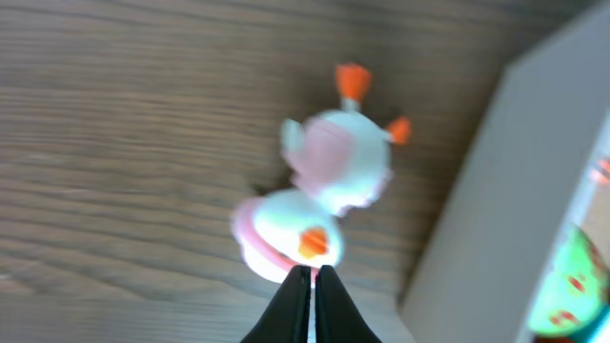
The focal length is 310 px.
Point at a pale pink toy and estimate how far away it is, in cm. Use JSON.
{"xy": [335, 149], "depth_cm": 16.1}
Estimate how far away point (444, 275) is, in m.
0.174
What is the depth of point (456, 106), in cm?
21.1
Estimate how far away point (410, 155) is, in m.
0.209
